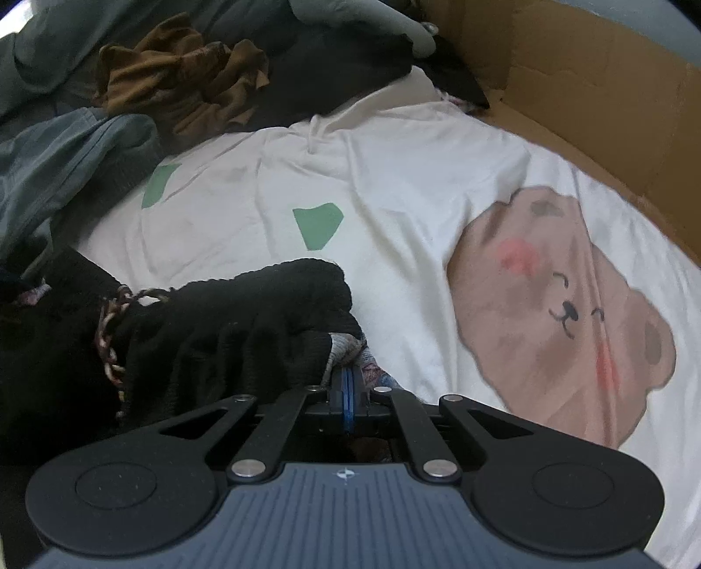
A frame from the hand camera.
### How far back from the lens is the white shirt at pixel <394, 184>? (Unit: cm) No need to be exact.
In camera coordinates, the white shirt at pixel <394, 184> has a depth of 27 centimeters.

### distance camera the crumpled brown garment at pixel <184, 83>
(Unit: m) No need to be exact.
From the lens, the crumpled brown garment at pixel <184, 83> is about 0.30 meters away.

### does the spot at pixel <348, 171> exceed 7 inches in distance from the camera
Yes

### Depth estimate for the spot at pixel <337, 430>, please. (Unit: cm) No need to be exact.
The spot at pixel <337, 430> lies at roughly 9 centimeters from the camera.

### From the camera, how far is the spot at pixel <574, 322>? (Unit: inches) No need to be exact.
The spot at pixel <574, 322> is at a depth of 7 inches.

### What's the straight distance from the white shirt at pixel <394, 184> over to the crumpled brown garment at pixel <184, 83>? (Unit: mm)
The estimated distance from the crumpled brown garment at pixel <184, 83> to the white shirt at pixel <394, 184> is 295 millimeters.

